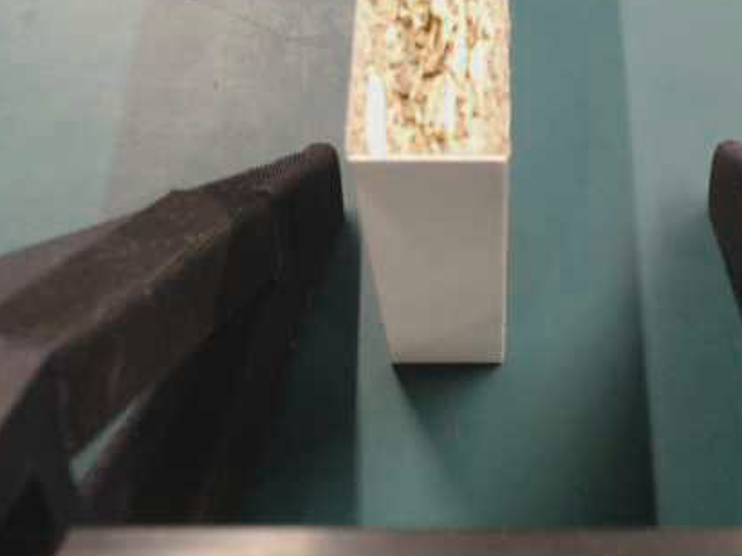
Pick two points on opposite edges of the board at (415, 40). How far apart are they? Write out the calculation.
Actual size ≈ 1.6 cm
Endpoints: (352, 40), (510, 40)
Size in pixels = 510 - 352 = 158 px
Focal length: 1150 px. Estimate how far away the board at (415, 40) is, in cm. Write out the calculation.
Distance = focal length × actual size / size in pixels = 1150 × 1.6 / 158 = 11.6 cm
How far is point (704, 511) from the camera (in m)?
0.151
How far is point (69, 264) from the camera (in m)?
0.103
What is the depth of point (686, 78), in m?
0.186
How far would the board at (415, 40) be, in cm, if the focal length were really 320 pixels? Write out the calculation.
Distance = focal length × actual size / size in pixels = 320 × 1.6 / 158 = 3.2 cm
